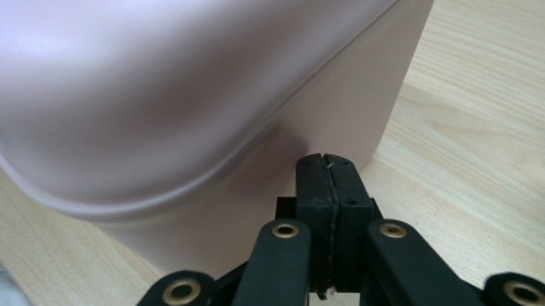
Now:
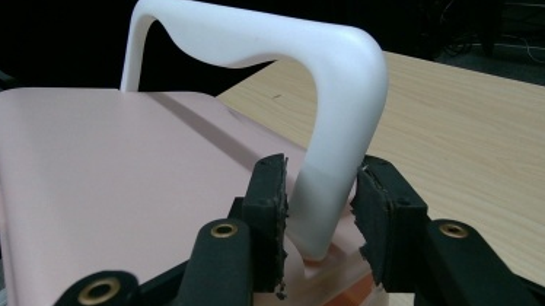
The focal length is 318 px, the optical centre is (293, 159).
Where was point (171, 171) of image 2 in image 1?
out of view
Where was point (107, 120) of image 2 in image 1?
out of view
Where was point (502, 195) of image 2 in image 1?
[472, 27]
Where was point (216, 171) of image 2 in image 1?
out of view
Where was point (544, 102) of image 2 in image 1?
out of view
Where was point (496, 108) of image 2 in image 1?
out of view
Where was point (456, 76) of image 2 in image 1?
out of view
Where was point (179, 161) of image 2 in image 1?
out of view
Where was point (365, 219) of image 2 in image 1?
on the gripper
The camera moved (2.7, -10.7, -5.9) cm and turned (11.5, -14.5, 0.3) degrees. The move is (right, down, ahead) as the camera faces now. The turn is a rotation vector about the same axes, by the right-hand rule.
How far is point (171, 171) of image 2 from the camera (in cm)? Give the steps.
In image 1: out of view, so can't triangulate
Depth by eye ~ 15.9 cm
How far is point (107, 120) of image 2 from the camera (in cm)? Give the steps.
In image 1: out of view, so can't triangulate
Depth by eye ~ 19.8 cm
